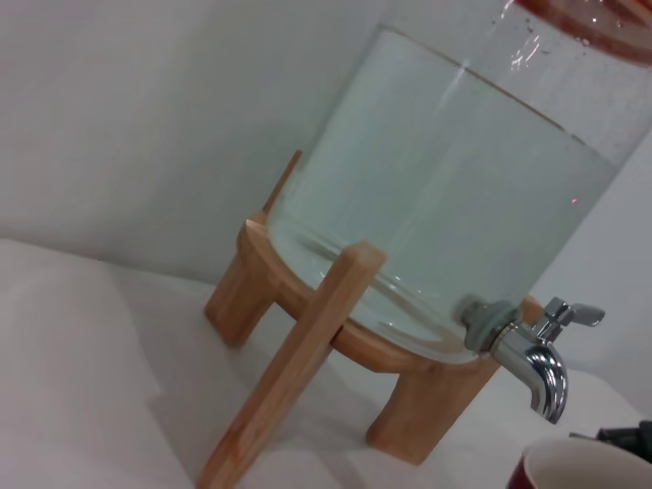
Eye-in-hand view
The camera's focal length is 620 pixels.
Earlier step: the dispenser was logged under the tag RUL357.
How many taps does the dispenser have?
One
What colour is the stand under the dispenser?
Light orange-brown
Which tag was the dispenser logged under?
The dispenser was logged under the tag RUL357.
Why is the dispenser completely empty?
It isn't empty; it holds clear liquid.
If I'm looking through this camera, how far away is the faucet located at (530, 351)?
11.6 inches
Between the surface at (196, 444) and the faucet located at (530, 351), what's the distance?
6.9 inches
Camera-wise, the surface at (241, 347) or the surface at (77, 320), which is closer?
the surface at (77, 320)
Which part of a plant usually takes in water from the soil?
The roots
